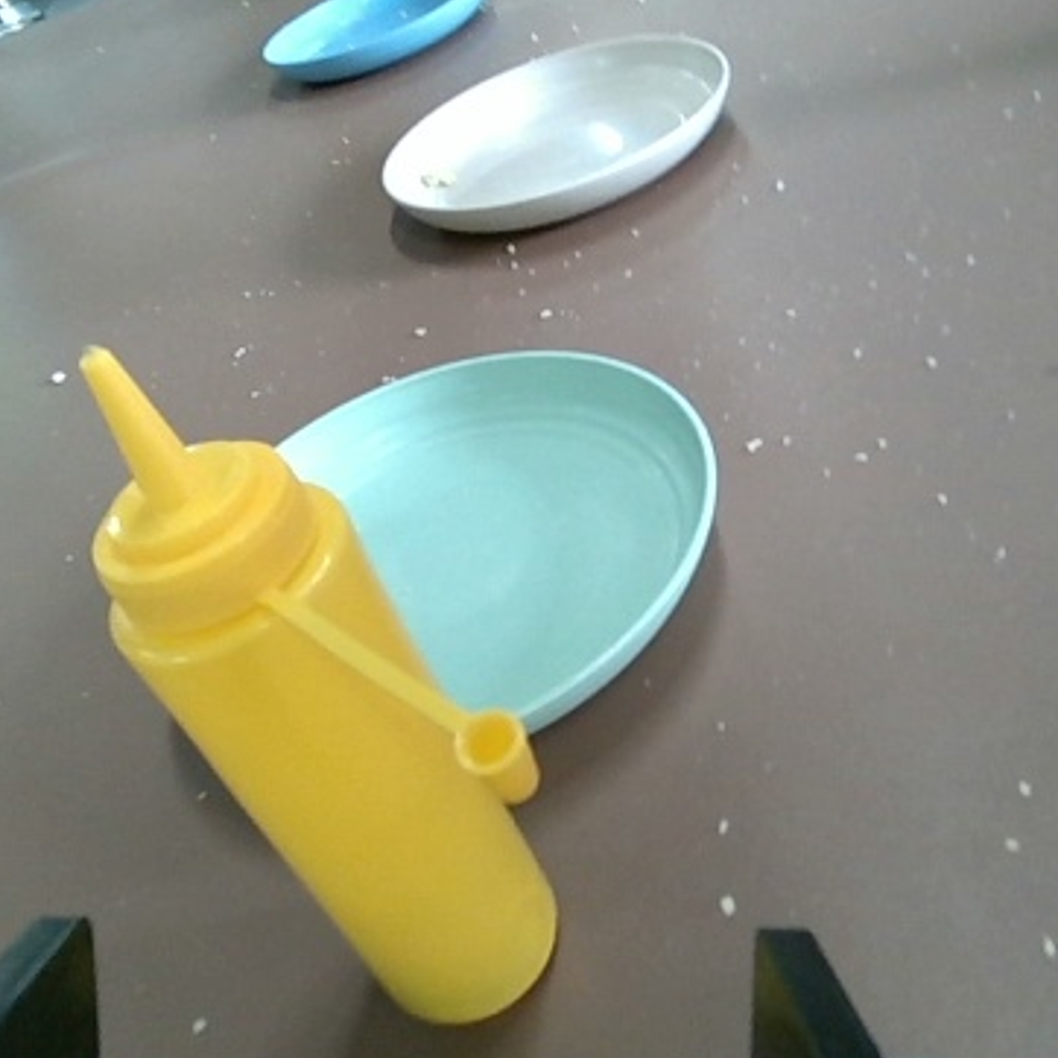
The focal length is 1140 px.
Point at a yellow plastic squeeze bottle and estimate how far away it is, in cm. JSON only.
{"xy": [258, 623], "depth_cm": 18.8}
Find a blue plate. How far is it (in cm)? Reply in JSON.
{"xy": [337, 51], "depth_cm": 93.1}
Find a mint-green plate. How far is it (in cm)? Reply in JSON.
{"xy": [533, 492], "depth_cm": 41.2}
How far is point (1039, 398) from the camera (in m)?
0.372
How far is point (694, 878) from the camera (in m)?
0.284
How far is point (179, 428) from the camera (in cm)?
55.0
